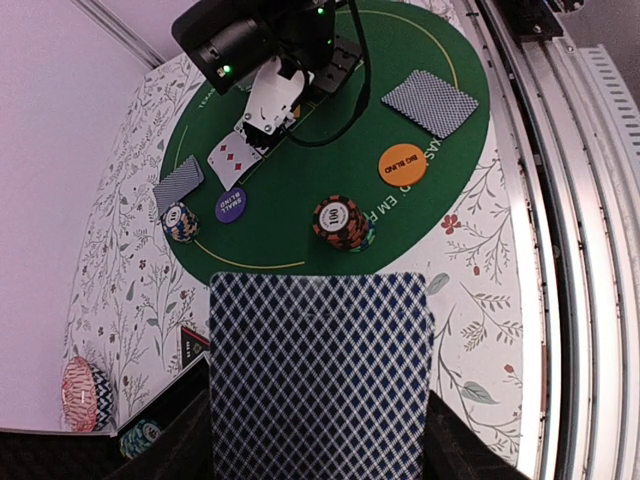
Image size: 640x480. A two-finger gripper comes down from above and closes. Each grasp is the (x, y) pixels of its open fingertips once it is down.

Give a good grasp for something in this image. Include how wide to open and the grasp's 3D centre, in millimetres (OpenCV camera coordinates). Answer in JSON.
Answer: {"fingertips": [[323, 253], [370, 206]], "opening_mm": 61, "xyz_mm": [27, -5, 310]}

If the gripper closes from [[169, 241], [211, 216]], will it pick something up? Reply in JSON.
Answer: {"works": true}

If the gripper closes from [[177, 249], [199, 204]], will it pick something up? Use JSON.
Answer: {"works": true}

